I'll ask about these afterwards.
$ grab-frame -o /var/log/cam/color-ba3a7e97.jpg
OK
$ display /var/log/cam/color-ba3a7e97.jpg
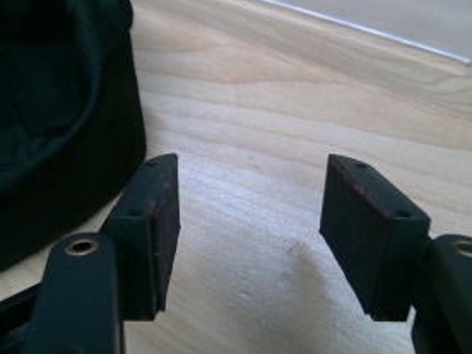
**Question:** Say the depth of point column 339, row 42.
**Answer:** Approx. 18.6 cm

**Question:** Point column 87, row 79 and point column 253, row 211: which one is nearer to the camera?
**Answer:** Point column 87, row 79

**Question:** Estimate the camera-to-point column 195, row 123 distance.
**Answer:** Approx. 16.1 cm

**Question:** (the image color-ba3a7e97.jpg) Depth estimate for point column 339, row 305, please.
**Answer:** Approx. 12.4 cm

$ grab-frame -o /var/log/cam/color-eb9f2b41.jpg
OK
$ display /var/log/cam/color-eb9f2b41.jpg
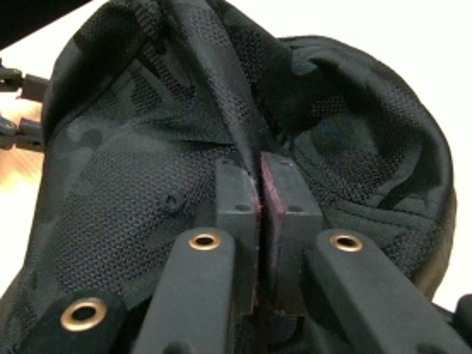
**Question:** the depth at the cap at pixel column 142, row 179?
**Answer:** Approx. 11.0 cm

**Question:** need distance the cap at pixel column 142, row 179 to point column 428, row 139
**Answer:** Approx. 8.9 cm

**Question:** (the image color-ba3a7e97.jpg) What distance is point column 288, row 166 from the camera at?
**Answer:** Approx. 15.0 cm

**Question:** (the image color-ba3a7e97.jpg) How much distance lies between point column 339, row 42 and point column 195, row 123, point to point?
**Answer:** Approx. 8.6 cm

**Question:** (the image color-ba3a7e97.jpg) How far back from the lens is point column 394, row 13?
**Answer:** Approx. 17.5 cm

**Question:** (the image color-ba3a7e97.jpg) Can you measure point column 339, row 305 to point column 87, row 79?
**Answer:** Approx. 10.7 cm

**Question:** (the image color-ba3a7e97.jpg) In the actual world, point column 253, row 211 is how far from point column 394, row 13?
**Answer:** Approx. 11.8 cm

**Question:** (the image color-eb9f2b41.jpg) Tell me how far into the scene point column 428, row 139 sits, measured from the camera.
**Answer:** Approx. 11.8 cm

